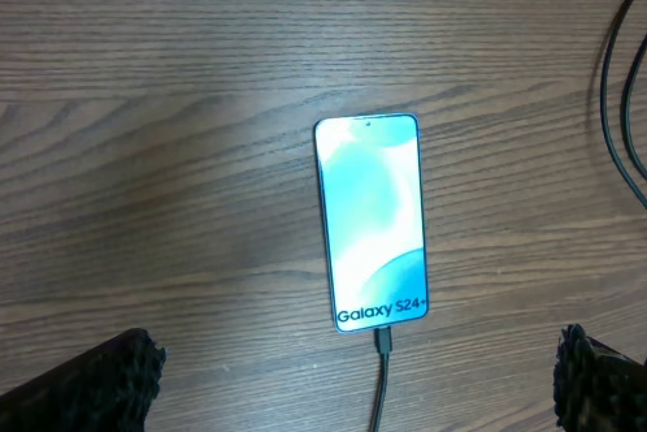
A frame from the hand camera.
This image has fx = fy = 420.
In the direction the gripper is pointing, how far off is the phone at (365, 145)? 22cm
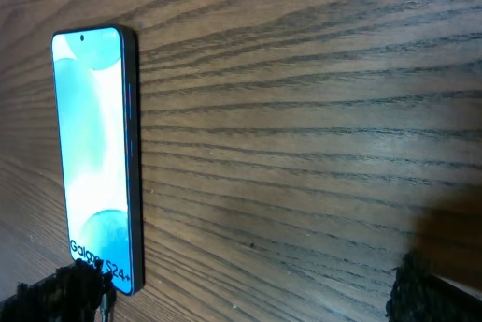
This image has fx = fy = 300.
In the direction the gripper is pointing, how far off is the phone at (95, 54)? 10cm
